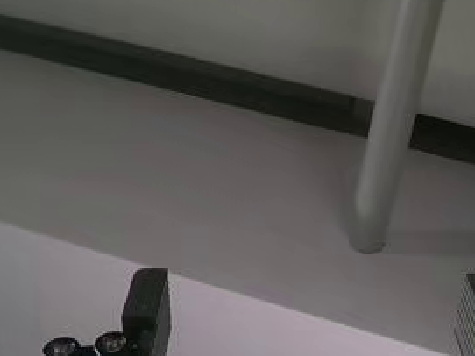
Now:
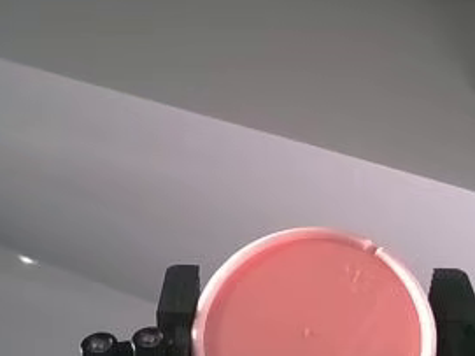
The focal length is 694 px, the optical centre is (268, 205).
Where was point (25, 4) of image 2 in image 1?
out of view
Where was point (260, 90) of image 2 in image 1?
[151, 225]
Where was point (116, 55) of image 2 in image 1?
[16, 188]
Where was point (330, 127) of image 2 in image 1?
[213, 261]
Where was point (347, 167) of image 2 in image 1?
[229, 299]
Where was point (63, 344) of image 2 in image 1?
out of view
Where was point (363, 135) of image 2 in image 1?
[243, 270]
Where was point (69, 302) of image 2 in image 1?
out of view
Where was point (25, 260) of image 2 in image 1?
out of view
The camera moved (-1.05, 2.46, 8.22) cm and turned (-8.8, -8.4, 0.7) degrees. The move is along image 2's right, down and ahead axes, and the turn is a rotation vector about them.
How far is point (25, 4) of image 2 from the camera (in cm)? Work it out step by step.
Same point in image 1: out of view, so can't triangulate
Depth by eye ≈ 92.4 cm
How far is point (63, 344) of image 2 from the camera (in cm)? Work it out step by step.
Same point in image 1: out of view, so can't triangulate
Depth by eye ≈ 117.3 cm
